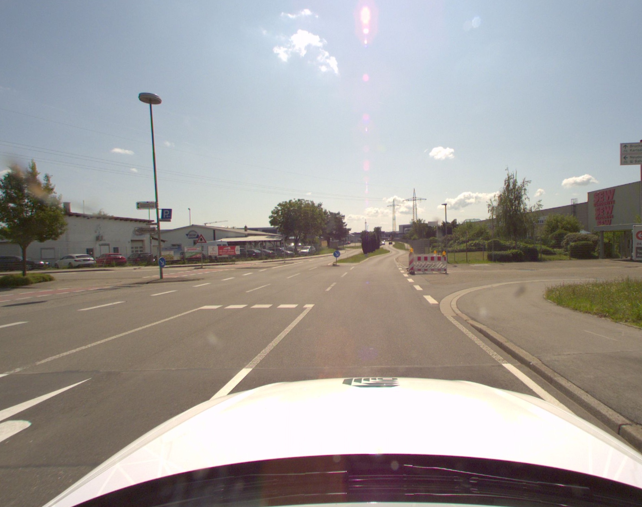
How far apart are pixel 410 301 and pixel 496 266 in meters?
16.4

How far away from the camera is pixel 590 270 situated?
55.4 feet

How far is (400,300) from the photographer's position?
9.86 m

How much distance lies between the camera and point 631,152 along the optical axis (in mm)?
5463

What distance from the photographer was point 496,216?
99.5ft

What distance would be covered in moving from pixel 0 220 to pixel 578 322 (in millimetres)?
27395

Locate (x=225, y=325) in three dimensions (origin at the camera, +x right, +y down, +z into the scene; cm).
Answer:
(-189, 146, 726)

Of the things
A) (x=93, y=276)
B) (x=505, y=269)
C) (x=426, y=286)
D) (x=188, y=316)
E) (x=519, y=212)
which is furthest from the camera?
(x=519, y=212)

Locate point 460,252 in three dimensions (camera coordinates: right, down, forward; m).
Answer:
(15.45, -0.09, 35.00)

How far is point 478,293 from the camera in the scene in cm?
1042

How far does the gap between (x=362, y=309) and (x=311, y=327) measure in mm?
2223

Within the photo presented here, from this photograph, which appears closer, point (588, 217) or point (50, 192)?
point (50, 192)

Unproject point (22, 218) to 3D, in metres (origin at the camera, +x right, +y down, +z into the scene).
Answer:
(-16.65, -1.96, 21.60)

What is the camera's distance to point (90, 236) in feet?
143

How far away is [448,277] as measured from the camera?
53.5 ft

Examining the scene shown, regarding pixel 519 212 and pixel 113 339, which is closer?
pixel 113 339

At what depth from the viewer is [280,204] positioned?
6925 cm

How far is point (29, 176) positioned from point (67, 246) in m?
20.6

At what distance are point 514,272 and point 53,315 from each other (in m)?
20.0

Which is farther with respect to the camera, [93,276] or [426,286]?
[93,276]

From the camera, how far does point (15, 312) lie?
35.4 feet

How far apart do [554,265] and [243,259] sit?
33.0m

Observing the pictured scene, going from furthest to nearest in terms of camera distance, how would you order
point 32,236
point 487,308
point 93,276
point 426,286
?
point 93,276 → point 32,236 → point 426,286 → point 487,308
